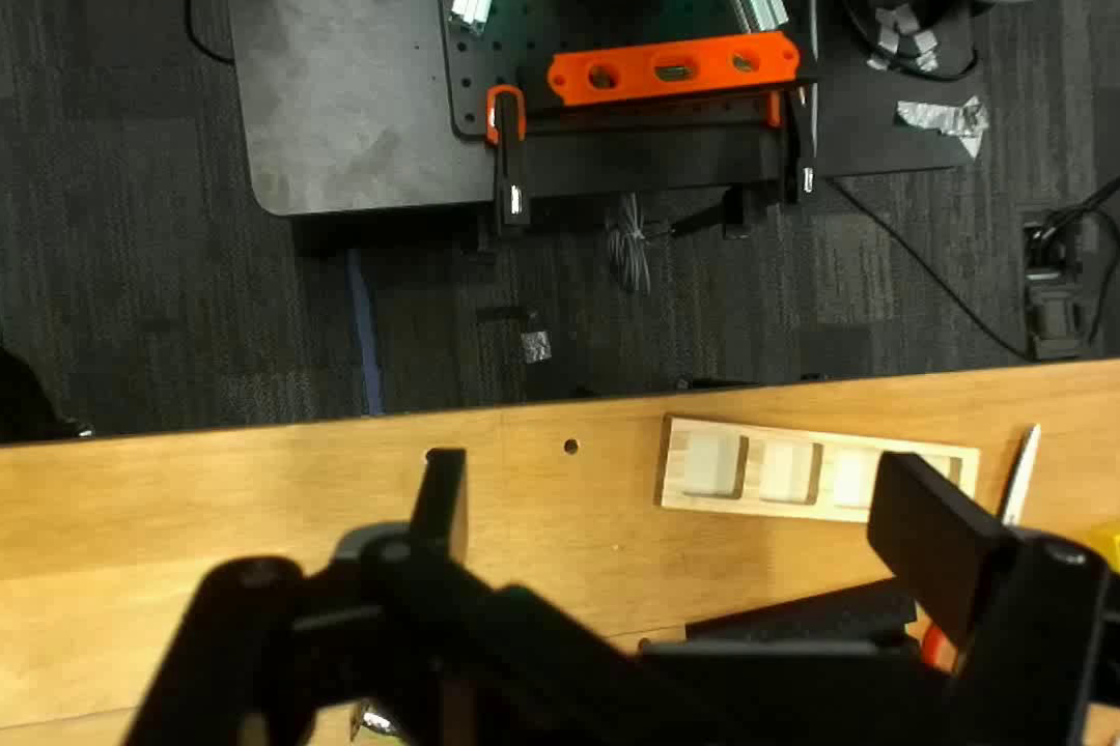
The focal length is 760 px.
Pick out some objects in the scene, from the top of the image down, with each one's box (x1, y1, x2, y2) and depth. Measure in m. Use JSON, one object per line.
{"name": "orange level tool", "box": [548, 31, 801, 107], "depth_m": 0.582}
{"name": "orange black clamp", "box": [486, 85, 531, 235], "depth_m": 0.550}
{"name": "silver tape piece", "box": [897, 96, 989, 157], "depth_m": 0.667}

